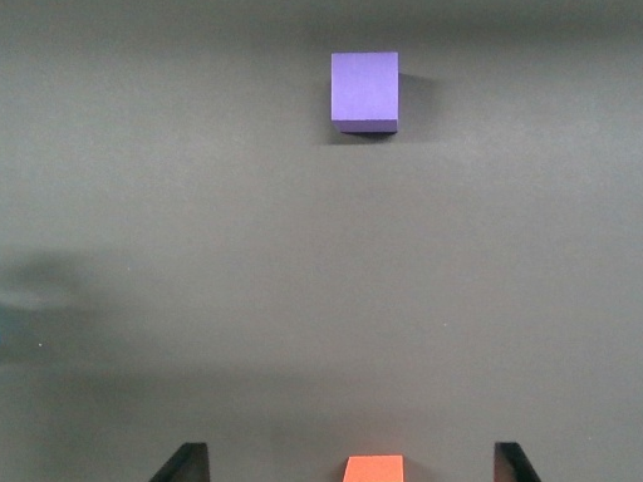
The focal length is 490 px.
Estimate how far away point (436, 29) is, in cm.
49.2
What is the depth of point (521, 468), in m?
0.130
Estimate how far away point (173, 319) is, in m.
0.544
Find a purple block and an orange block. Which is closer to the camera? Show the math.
Purple block: at (363, 75), depth ≈ 44.9 cm
Orange block: at (374, 477), depth ≈ 50.9 cm
Depths: 44.9 < 50.9
Closer to the camera: purple block
